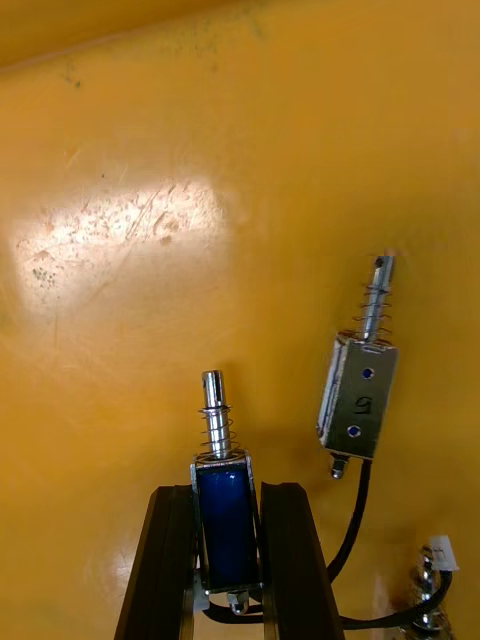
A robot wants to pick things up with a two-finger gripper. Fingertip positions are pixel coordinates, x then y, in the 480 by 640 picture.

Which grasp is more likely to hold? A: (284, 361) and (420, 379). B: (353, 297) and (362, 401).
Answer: A

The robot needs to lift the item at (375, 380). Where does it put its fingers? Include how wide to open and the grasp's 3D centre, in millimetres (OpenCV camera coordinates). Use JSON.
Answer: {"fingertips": [[286, 358], [419, 382]], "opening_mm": 38, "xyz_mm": [34, 17, 110]}

